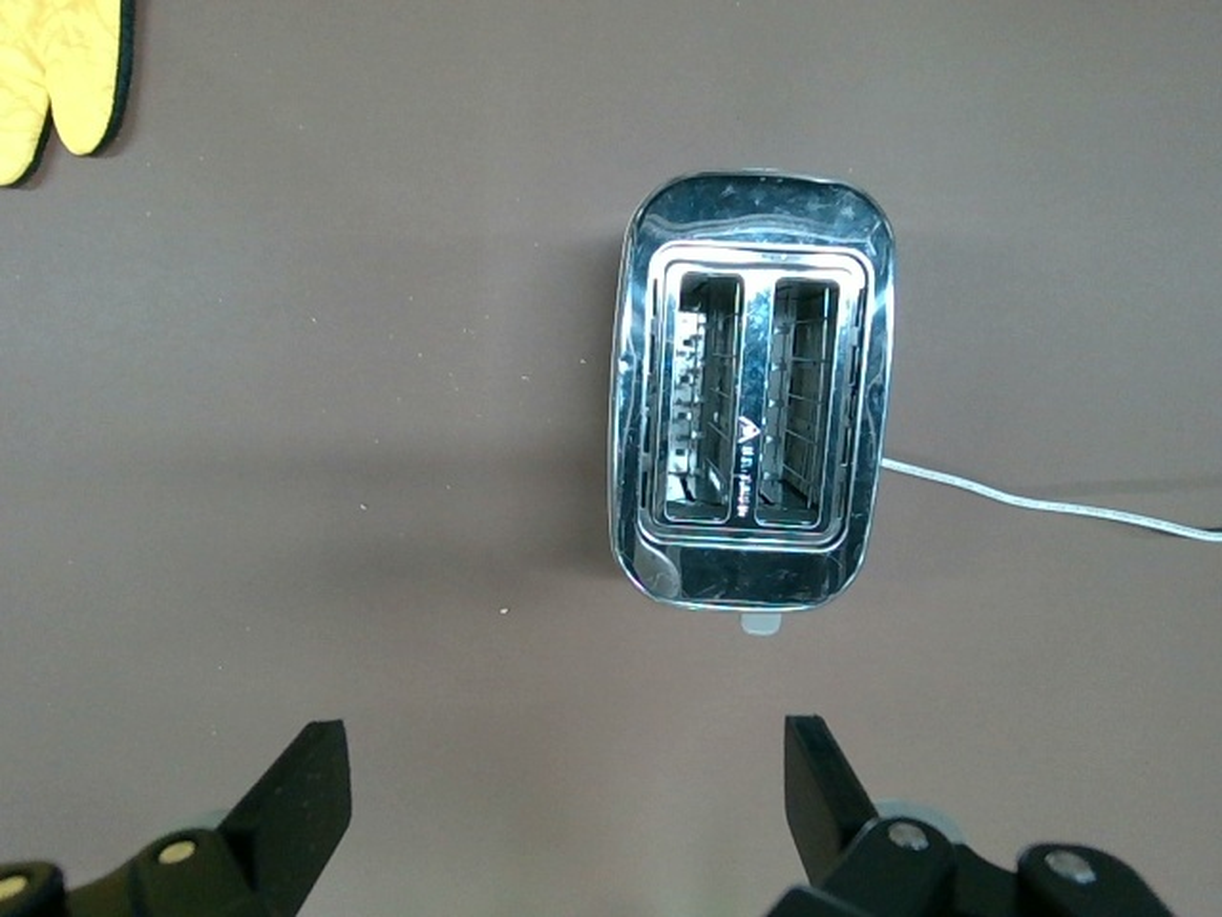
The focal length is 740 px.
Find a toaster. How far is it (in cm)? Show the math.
Position in the image: (749, 444)
Opposite edges: (735, 609), (763, 172)
Apparent span = √((763 − 735)² + (609 − 172)²) = 438 px
Actual span ≈ 24.4 cm
Distance from the camera = focal length × actual span / apparent span = 740 × 24.4 / 438 = 41.2 cm
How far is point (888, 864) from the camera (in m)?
0.098
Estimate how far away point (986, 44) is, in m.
0.547
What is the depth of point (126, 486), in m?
0.614
